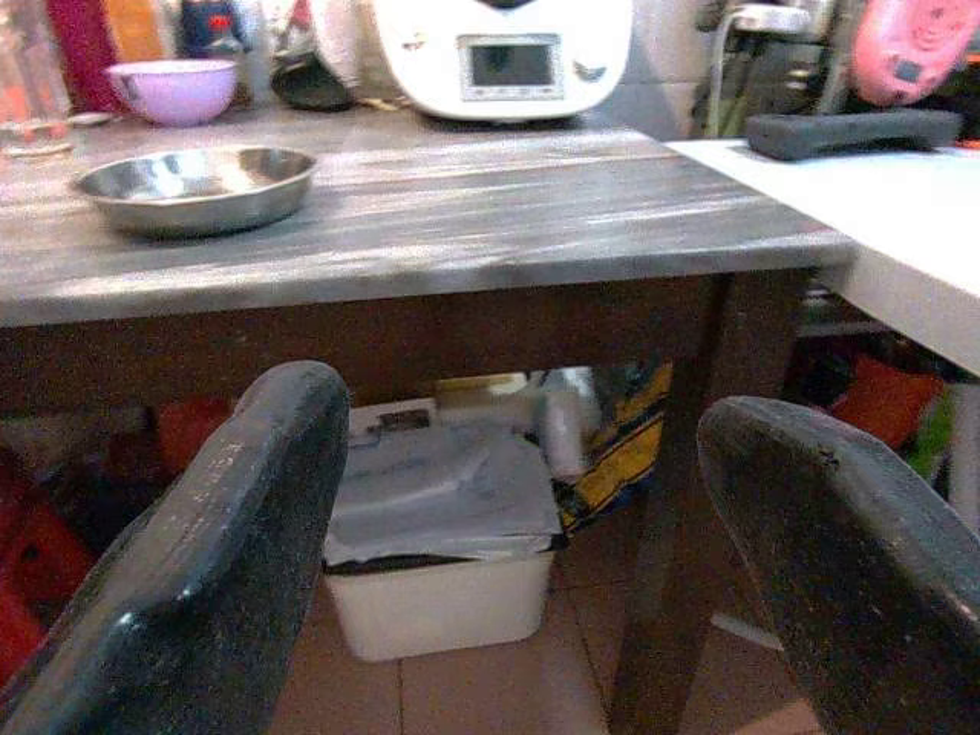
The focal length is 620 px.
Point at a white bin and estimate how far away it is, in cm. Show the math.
Position in the image: (420, 611)
Opposite edges: (340, 618), (544, 598)
Apparent span = √((544 − 340)² + (618 − 598)²) = 205 px
True span ≈ 30.4 cm
Depth = focal length × true span ÷ apparent span = 620 × 30.4 ÷ 205 = 91.9 cm
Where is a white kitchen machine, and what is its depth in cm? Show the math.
Position in the image: (470, 60)
Opposite edges: (388, 60), (625, 60)
Apparent span = 625 − 388 = 237 px
True span ≈ 27.0 cm
Depth = focal length × true span ÷ apparent span = 620 × 27.0 ÷ 237 = 70.6 cm
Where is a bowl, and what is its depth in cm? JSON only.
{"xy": [205, 176], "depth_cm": 46.6}
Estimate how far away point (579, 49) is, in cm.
70.4
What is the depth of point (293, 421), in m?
0.078
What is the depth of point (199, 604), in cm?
5.5
